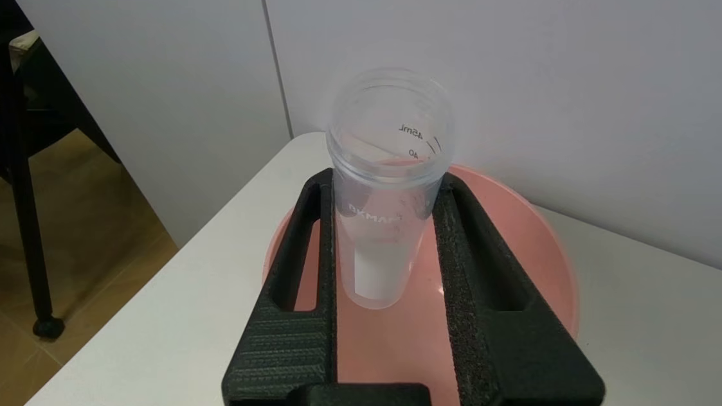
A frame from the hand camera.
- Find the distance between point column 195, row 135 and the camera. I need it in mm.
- 520 mm.
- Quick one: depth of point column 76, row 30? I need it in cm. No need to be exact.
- 48 cm.
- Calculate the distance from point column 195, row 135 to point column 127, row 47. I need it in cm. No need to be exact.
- 12 cm.
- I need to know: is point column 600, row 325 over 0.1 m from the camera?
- Yes.
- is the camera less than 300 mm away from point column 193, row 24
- No.
